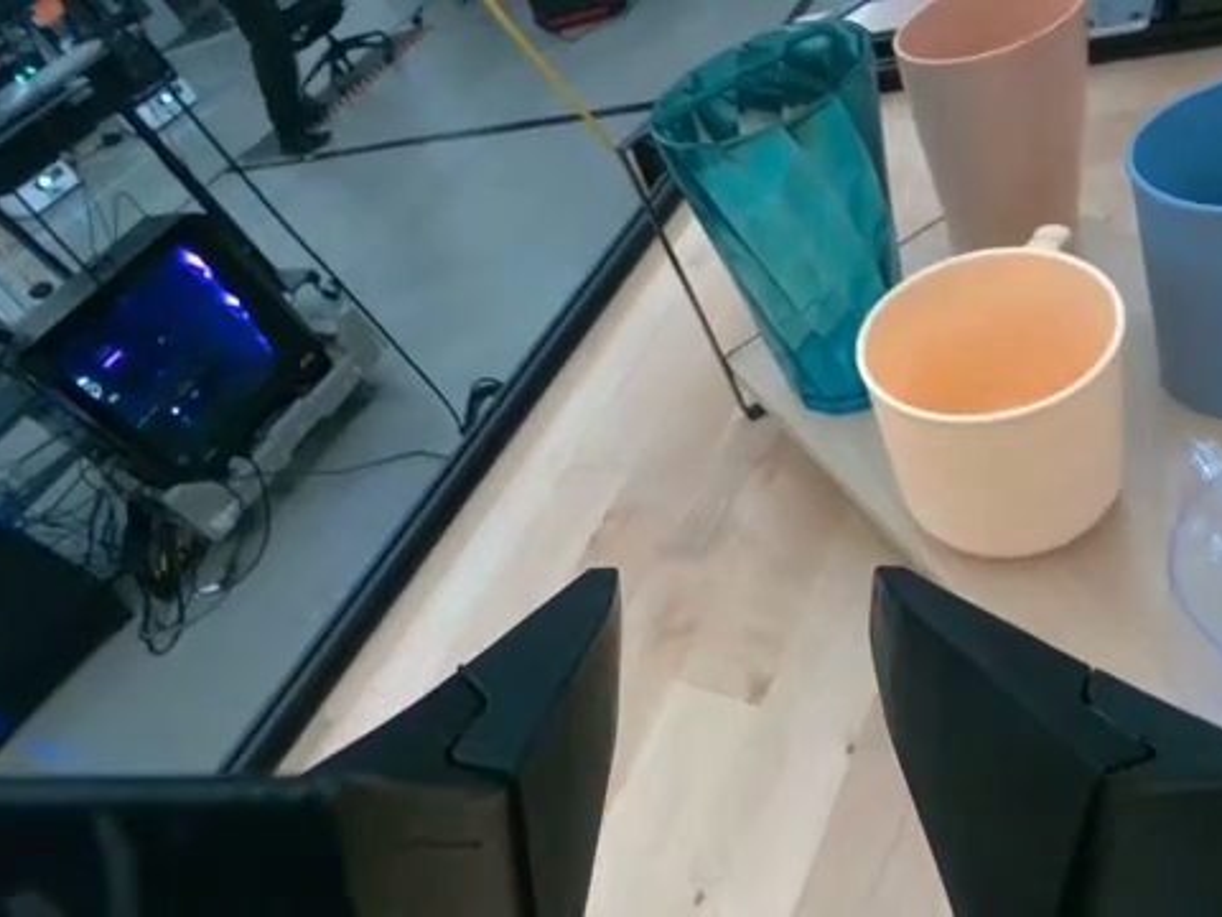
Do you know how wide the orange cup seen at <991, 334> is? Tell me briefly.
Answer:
I'd say 7.6 centimetres.
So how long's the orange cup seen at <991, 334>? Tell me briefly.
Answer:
Probably 11.0 centimetres.
